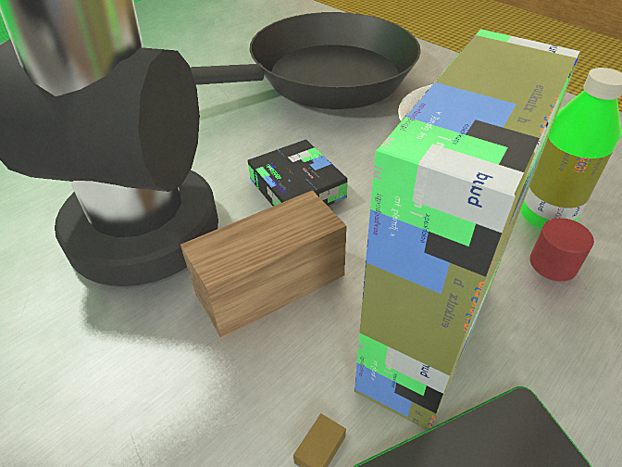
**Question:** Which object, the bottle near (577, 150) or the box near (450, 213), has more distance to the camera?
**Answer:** The bottle

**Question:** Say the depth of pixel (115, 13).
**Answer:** About 13.0 in

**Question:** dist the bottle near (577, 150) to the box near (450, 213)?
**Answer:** About 10.8 in

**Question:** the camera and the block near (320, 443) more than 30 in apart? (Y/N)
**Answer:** N

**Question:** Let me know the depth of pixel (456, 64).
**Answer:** About 10.3 in

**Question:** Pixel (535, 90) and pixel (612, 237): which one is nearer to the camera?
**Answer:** Pixel (535, 90)

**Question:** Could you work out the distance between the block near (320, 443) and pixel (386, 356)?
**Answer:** About 3.0 in

